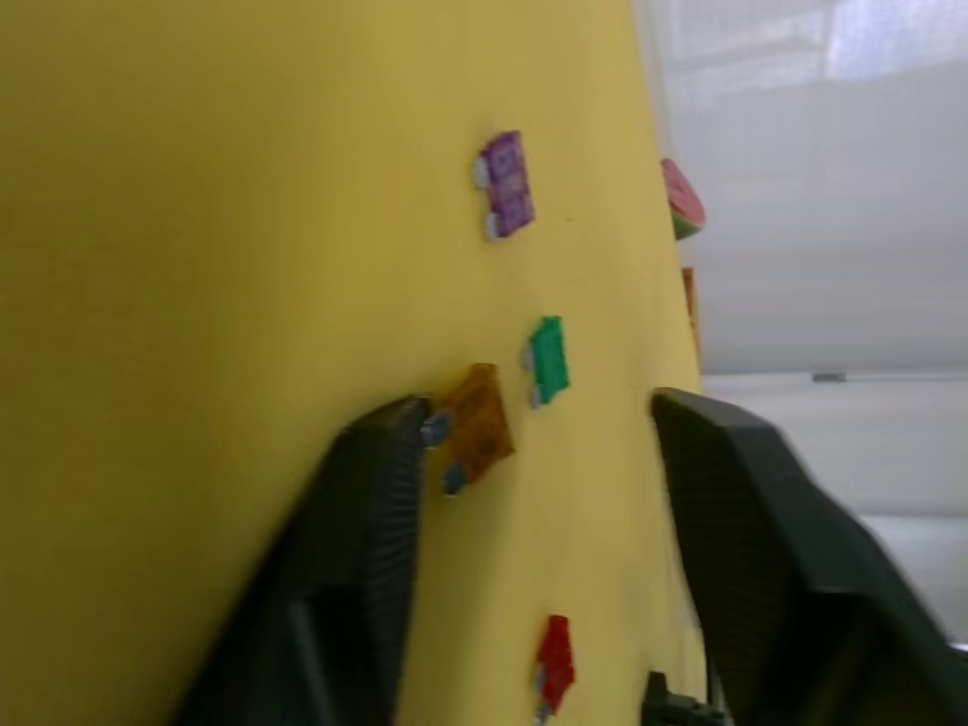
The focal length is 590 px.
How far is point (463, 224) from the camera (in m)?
0.111
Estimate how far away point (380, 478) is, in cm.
6.5
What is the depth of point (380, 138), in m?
0.086
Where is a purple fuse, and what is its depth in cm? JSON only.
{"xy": [499, 167], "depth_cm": 11.3}
